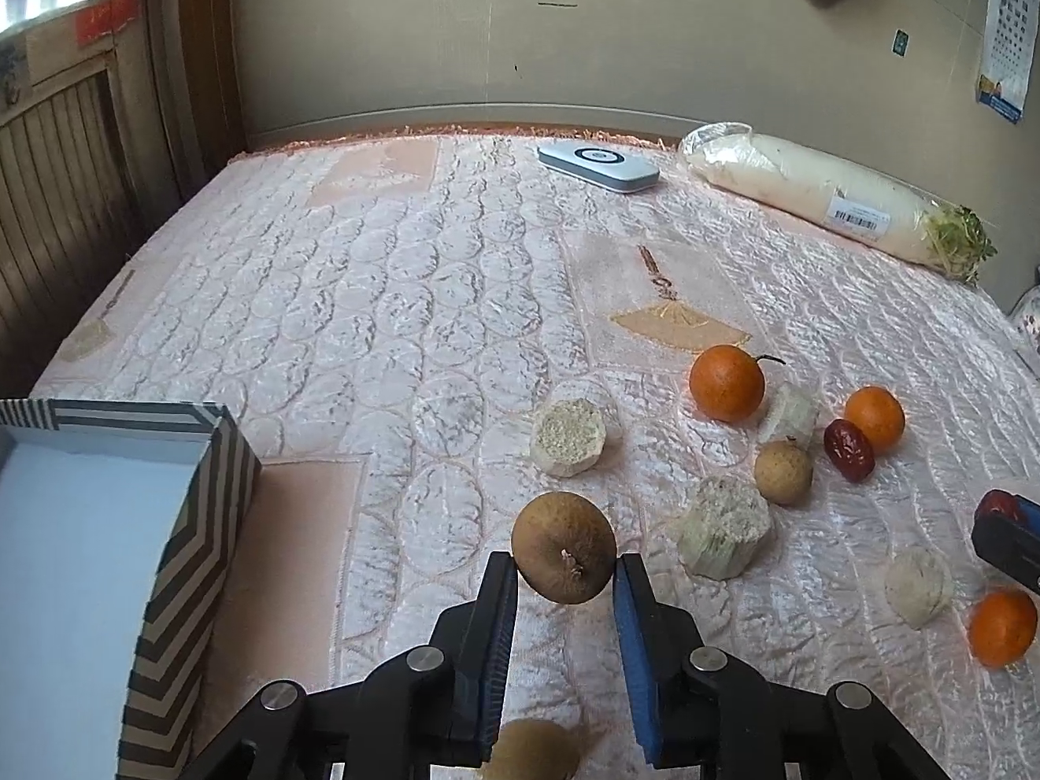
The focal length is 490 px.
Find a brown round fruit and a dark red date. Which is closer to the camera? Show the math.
Brown round fruit: at (561, 538), depth ≈ 11.2 cm
Dark red date: at (850, 449), depth ≈ 18.4 cm
Depths: 11.2 < 18.4
Answer: brown round fruit
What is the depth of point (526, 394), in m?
0.201
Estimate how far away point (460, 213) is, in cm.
29.6
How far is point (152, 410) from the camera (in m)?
0.136
